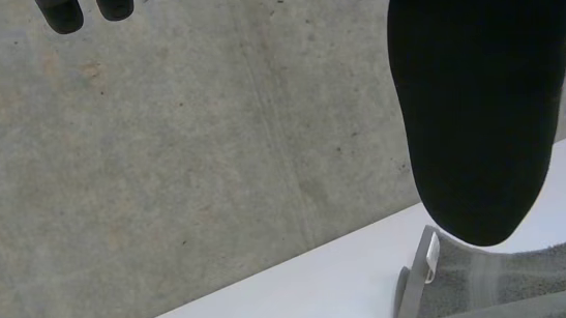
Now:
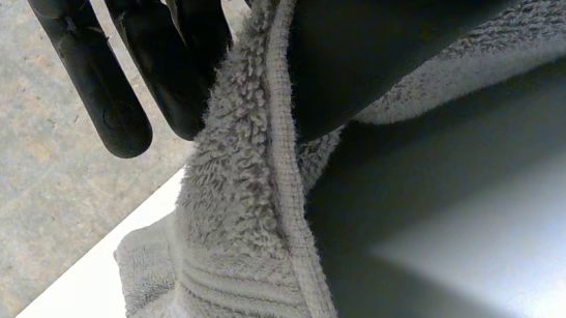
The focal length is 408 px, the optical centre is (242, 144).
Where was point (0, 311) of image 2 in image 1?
out of view
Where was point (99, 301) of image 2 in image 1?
out of view
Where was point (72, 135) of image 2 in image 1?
[142, 236]
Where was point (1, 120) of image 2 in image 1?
[93, 207]
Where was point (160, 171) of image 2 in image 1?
[199, 287]
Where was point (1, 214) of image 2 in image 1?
[63, 280]
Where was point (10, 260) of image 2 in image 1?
out of view
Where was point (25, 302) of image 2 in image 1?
out of view
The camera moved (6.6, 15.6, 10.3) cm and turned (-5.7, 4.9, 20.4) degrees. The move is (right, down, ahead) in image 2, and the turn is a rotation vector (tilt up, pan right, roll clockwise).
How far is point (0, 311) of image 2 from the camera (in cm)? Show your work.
Match in image 1: out of view, so can't triangulate
Depth ≈ 54.9 cm
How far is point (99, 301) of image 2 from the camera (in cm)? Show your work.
Match in image 1: out of view, so can't triangulate
Depth ≈ 40.6 cm
